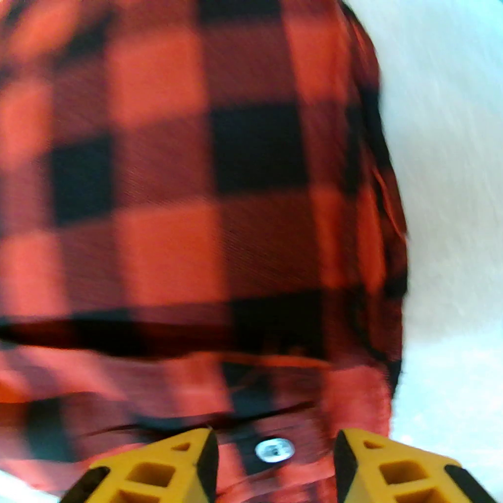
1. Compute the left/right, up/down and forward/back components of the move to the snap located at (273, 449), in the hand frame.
2mm to the right, 51mm down and 23mm forward from the fingertips.
